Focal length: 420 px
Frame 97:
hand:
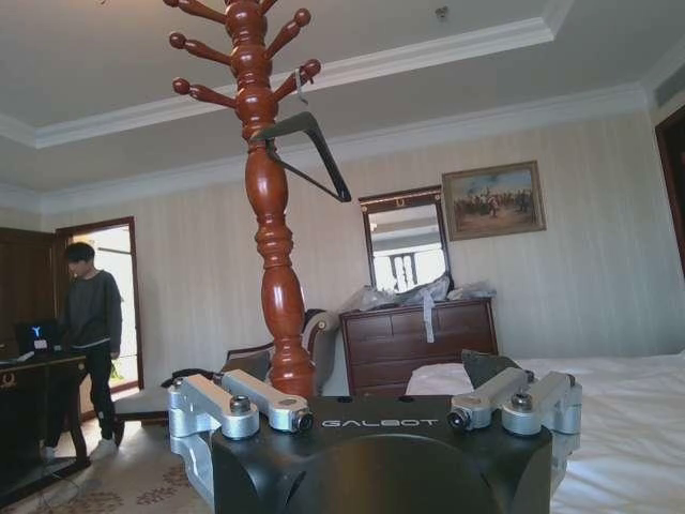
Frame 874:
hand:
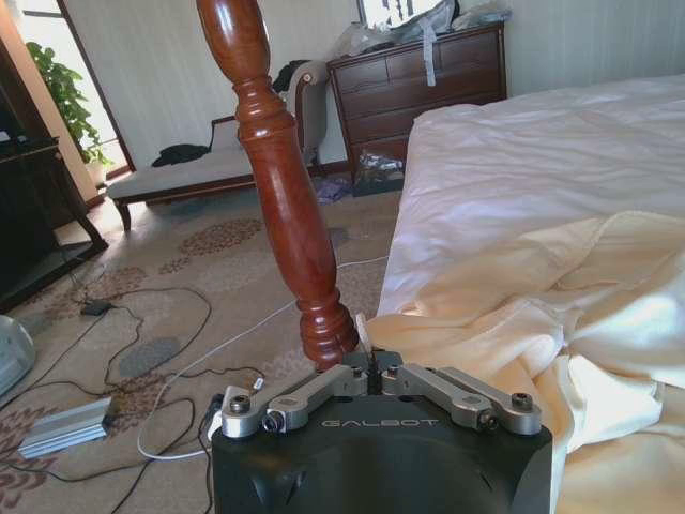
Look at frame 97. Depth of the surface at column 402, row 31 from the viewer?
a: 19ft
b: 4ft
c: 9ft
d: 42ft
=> c
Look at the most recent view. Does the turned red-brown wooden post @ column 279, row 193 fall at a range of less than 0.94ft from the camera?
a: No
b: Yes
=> a
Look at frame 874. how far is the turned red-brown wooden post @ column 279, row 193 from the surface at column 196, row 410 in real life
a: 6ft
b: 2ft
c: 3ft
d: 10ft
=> c
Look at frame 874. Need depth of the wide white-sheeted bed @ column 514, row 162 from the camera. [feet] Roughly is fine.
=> 3ft.
